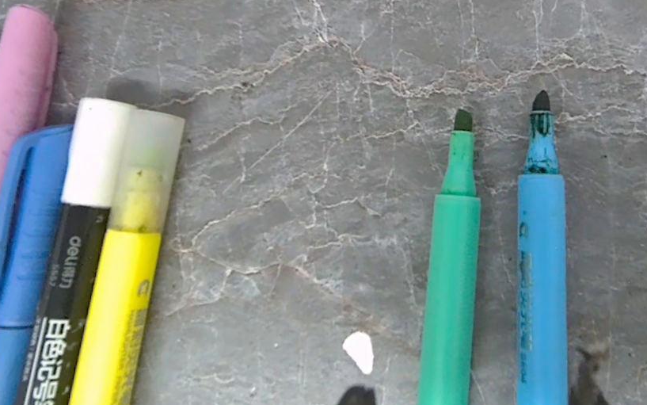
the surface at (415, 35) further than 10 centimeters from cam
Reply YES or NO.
YES
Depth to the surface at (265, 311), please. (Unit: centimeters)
19.0
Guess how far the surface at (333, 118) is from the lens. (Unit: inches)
7.3
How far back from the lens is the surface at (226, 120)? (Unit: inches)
7.7
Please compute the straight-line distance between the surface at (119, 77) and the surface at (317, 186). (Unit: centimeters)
7.8
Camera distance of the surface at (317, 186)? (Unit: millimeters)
187
